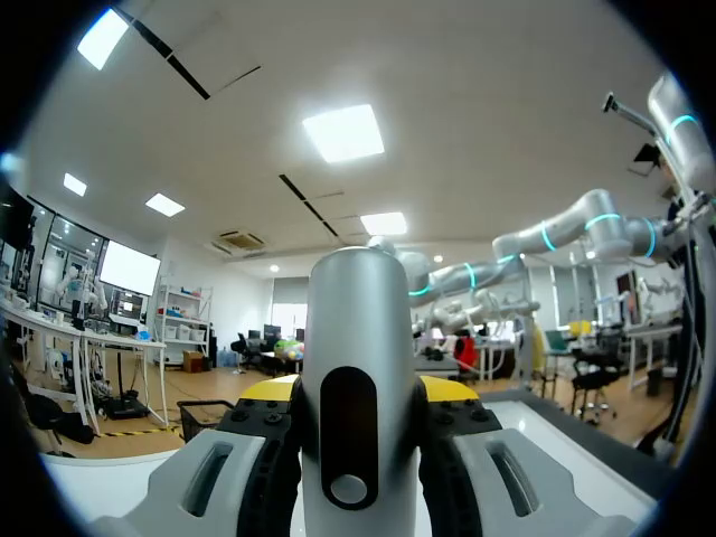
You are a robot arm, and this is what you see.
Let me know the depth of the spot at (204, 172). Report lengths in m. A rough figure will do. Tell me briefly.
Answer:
The depth is 2.1m.
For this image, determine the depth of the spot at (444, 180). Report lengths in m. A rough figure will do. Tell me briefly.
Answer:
2.5m or so.
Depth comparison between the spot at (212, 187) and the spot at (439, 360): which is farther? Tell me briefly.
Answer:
I think the spot at (212, 187).
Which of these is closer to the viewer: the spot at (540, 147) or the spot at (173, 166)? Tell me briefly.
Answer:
I'd say the spot at (540, 147).
